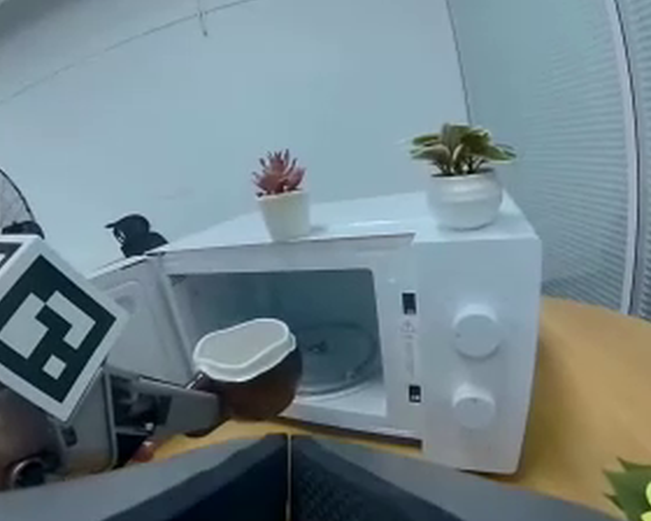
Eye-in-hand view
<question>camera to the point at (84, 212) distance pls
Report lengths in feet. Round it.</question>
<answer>7 ft</answer>
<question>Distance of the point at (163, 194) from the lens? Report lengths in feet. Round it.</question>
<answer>7 ft</answer>
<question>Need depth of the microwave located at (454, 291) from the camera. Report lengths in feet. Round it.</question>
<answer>1 ft</answer>
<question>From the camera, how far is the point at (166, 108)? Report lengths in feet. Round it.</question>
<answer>7 ft</answer>
